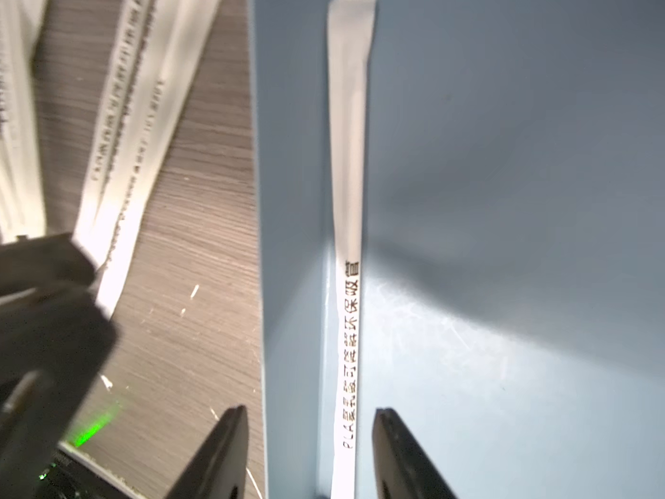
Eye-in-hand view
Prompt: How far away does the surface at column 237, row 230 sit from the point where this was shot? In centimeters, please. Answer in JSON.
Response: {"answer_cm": 15.0}

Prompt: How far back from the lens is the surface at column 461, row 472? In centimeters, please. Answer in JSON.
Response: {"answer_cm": 14.1}

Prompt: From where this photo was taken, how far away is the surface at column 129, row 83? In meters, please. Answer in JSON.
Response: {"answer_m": 0.141}

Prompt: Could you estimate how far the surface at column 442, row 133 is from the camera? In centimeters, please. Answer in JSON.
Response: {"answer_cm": 9.9}

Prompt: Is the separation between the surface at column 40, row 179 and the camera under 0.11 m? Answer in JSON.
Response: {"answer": false}

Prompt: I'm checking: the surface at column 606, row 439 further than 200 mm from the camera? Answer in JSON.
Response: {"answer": false}

